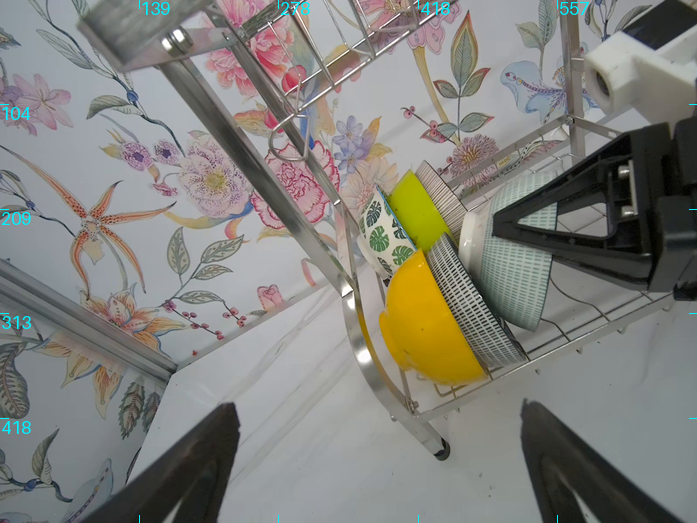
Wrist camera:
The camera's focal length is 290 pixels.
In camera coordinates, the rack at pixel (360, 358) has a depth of 20.5 centimetres.
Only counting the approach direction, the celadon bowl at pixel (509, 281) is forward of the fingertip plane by 10.1 centimetres.
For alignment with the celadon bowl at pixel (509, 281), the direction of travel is right.
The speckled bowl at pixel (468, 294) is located 12.1 centimetres from the end effector's fingertips.
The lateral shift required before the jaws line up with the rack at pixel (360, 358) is 1.2 centimetres left.
